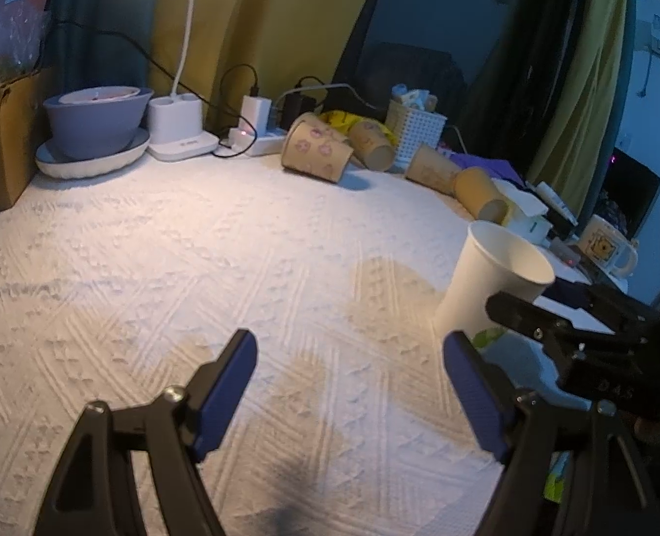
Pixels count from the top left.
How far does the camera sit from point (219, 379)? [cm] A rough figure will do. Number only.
8

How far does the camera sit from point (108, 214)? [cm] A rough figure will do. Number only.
22

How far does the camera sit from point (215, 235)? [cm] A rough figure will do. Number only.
24

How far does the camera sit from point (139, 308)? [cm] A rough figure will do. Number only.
16

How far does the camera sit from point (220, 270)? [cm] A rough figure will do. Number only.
21

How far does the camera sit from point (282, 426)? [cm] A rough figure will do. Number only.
14

